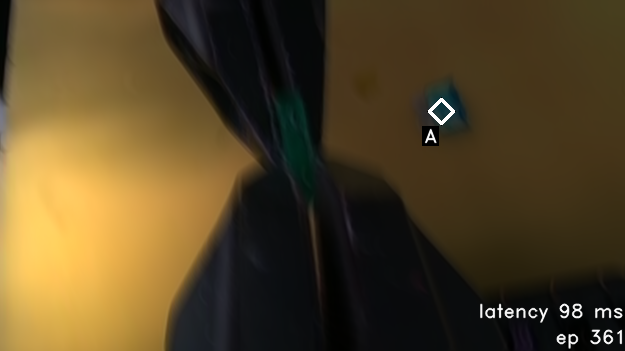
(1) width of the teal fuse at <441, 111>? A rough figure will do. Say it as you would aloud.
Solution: Eighteen millimetres.
